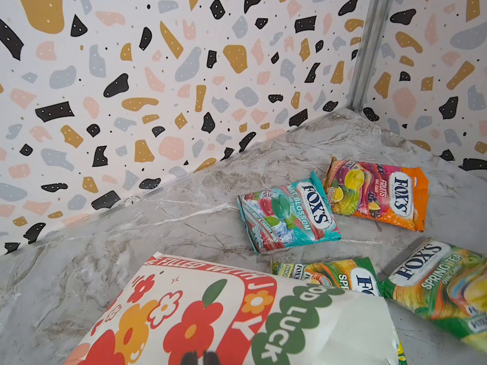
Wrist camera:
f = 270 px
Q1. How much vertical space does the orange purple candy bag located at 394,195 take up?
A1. 1.5 inches

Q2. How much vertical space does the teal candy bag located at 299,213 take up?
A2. 1.6 inches

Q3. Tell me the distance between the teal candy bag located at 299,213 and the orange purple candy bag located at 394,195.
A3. 6.4 inches

